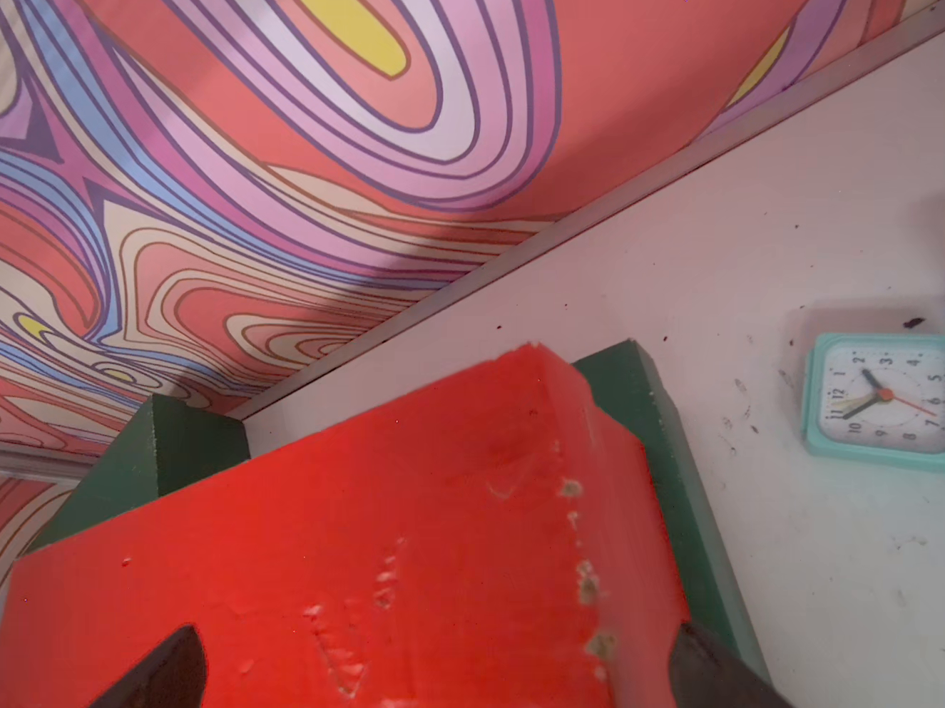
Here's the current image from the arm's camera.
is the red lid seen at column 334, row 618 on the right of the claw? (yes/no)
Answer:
No
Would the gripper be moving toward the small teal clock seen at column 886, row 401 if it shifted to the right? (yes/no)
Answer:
Yes
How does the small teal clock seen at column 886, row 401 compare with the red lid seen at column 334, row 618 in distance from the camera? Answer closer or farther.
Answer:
Farther
